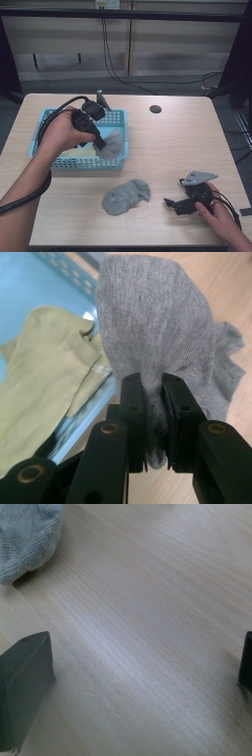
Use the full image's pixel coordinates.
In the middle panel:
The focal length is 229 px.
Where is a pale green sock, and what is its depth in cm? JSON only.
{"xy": [37, 382], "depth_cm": 23.8}
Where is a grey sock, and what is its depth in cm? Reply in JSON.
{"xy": [157, 331], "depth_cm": 11.6}
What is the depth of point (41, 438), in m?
0.229
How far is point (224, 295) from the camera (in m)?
0.288
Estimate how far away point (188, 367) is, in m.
0.141
